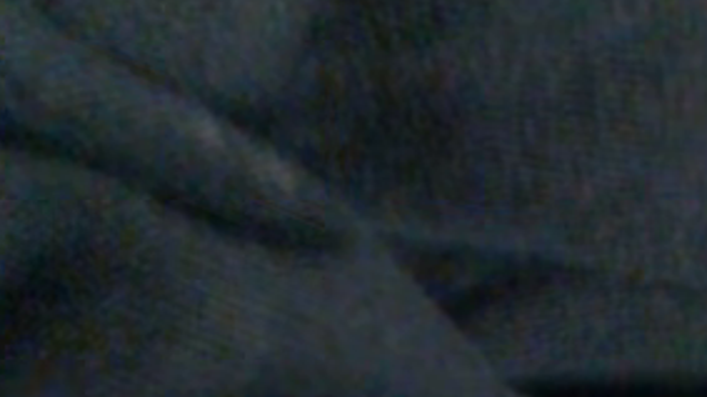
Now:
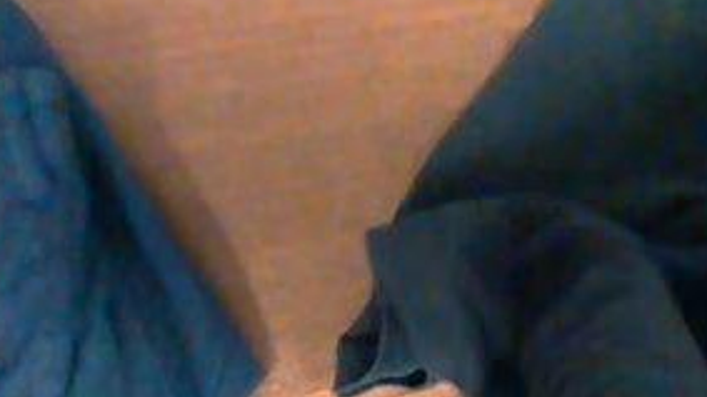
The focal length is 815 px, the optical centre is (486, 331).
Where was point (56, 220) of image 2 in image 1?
out of view
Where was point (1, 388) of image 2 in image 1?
out of view
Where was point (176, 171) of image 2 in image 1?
out of view
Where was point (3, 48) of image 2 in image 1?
out of view
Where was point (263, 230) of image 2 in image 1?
out of view
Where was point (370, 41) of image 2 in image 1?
out of view
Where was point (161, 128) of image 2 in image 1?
out of view
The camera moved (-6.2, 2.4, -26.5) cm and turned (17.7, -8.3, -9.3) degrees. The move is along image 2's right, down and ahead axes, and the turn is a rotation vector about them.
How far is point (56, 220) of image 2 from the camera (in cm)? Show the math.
Same point in image 1: out of view, so can't triangulate
Depth ≈ 31.1 cm
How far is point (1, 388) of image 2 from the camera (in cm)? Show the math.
Same point in image 1: out of view, so can't triangulate
Depth ≈ 30.5 cm
